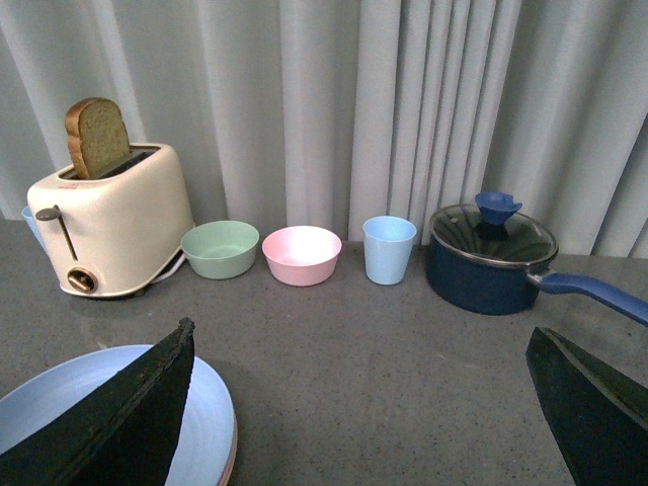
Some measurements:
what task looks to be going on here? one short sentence No clear task is under way yet; the open gripper is just facing a table of kitchen items.
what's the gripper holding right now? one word Nothing
How far is the spot at (433, 83) from me, looking through this camera? Tell me briefly. 55.3cm or so.
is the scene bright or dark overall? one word Bright
